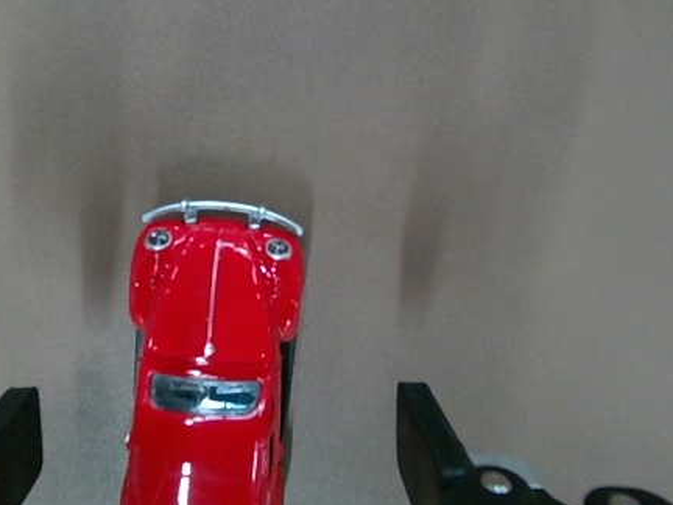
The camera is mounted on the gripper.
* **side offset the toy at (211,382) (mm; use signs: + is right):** -1
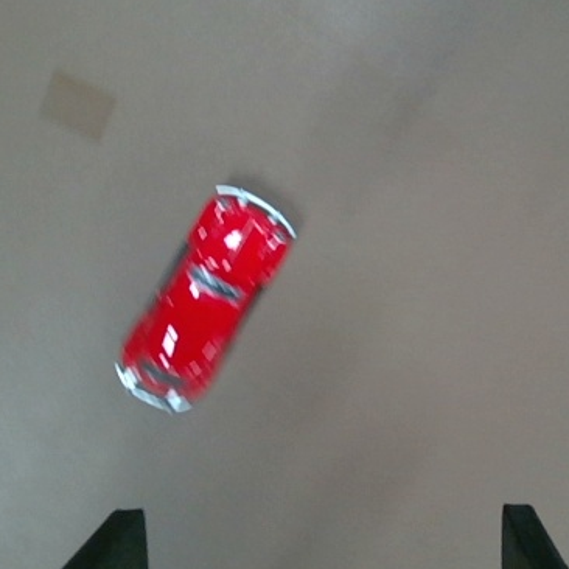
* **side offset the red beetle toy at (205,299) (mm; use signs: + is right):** -65
